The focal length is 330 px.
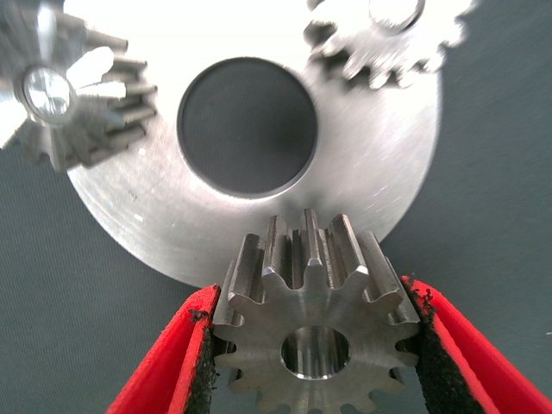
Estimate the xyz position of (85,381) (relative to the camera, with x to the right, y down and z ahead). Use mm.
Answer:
(-98, 90, 164)

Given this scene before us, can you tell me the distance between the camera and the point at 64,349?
0.515 feet

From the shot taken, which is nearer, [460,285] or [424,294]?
[424,294]

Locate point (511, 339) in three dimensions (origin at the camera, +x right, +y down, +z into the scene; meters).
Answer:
(0.117, 0.070, 0.167)

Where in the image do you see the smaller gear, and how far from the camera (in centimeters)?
(315, 311), 7.4 centimeters

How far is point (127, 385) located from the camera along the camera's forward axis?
2.42 inches

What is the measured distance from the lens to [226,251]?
13.4 cm

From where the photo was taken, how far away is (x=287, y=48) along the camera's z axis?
0.11 metres

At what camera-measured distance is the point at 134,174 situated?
0.394ft

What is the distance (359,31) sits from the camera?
0.298 feet

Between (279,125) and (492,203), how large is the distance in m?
0.10

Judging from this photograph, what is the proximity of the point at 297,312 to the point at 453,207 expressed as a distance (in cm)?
9.5

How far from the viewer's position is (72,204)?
0.13 meters

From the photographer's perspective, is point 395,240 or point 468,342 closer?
point 468,342

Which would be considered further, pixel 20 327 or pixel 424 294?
pixel 20 327

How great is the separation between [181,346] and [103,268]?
0.290ft

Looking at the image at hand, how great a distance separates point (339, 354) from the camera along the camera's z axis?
82mm
